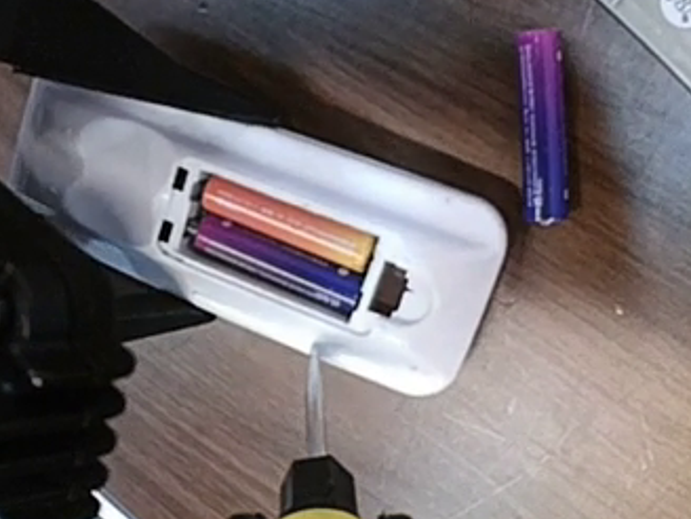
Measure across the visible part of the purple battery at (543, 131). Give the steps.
Physical span ≈ 4.2 cm
Endpoints: (538, 30), (548, 222)
Span in the image = √((548 - 538)² + (222 - 30)²) = 192 px
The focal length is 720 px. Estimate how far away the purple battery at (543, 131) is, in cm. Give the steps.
Distance from the camera = focal length · physical span / span in the image = 720 · 4.2 / 192 = 15.8 cm
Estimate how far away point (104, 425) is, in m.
0.07
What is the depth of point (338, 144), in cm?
18.3
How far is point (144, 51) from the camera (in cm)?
14.5
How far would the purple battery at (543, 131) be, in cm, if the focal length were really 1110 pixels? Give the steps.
Distance from the camera = focal length · physical span / span in the image = 1110 · 4.2 / 192 = 24.3 cm
